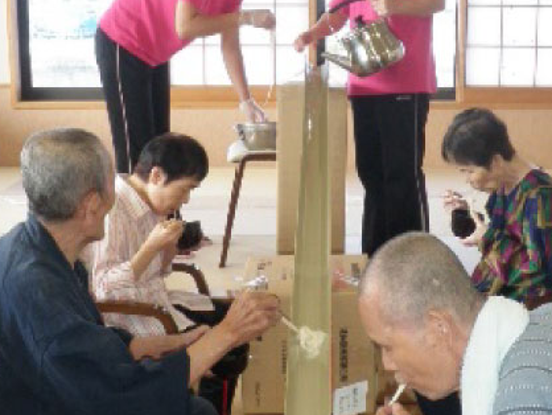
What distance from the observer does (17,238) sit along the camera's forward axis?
2.01 m

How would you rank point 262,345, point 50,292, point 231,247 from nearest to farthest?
point 50,292 → point 262,345 → point 231,247

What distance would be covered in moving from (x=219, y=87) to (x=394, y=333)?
596 cm

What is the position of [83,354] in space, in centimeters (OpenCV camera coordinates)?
(-30, 23, 186)

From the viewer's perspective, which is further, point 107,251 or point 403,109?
point 403,109

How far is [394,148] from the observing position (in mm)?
4056

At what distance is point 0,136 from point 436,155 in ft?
8.76

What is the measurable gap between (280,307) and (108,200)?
0.48 meters

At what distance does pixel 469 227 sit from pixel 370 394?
2.57 feet

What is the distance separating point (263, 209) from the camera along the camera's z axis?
5959 millimetres

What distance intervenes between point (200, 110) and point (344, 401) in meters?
5.09

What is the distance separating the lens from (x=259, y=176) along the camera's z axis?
6935mm

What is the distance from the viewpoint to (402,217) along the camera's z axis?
4091 millimetres

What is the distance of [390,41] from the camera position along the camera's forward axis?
392 centimetres

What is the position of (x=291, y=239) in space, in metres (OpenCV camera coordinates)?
(0.04, 0.10, 3.50)

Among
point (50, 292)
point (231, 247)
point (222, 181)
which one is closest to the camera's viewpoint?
point (50, 292)

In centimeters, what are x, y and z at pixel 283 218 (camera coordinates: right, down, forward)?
(2, 3, 348)

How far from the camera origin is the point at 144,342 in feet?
8.03

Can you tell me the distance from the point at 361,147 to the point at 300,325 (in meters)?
1.96

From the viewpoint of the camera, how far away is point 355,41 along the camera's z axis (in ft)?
13.0

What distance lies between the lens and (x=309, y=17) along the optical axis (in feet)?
24.3

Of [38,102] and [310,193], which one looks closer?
[310,193]
